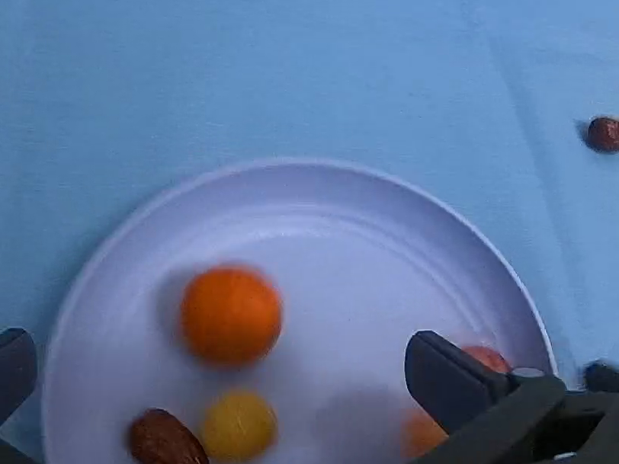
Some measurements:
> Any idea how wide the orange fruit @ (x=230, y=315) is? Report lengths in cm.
3.6
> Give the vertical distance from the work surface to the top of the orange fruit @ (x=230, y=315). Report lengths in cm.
4.4
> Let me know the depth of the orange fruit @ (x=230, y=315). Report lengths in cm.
19.2
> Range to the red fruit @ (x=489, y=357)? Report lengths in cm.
20.5
